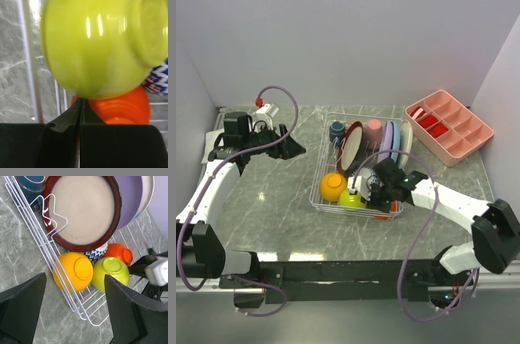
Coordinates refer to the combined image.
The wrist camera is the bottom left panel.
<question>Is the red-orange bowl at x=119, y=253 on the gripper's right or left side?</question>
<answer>right</answer>
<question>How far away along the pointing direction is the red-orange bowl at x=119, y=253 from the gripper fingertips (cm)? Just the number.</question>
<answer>21.2</answer>
